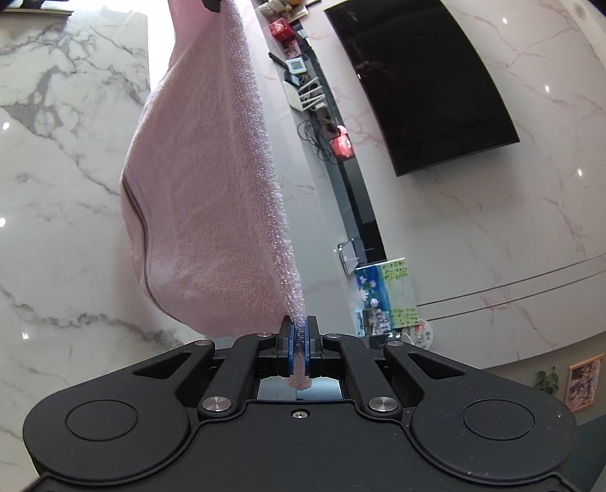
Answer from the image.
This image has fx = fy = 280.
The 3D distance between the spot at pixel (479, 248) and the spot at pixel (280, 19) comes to 1.92 m.
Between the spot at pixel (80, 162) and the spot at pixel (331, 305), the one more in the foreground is the spot at pixel (80, 162).
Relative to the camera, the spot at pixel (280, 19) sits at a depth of 1.44 m.
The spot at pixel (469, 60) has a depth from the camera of 1.01 m.
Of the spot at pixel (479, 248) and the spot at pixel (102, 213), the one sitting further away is the spot at pixel (479, 248).
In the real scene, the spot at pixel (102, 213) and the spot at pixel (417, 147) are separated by 1.33 m, point to point.
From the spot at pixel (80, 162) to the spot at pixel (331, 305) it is 1.30 m.
